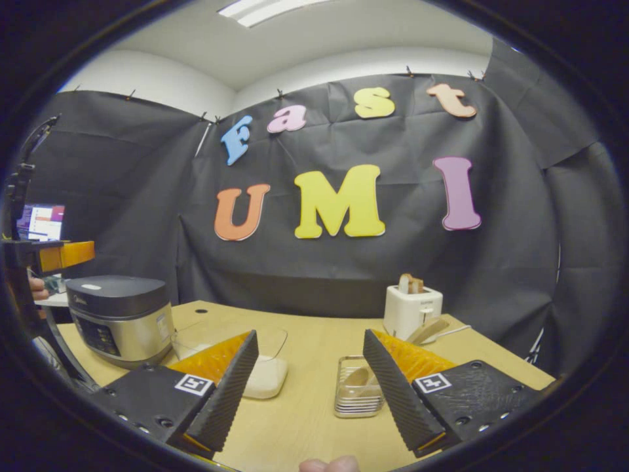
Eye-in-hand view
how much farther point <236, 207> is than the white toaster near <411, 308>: 56 cm
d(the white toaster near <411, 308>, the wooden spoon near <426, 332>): 29 cm
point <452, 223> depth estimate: 64 cm
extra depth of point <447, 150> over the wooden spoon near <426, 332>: 47 cm
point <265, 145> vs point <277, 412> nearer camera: point <277, 412>
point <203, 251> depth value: 103 cm
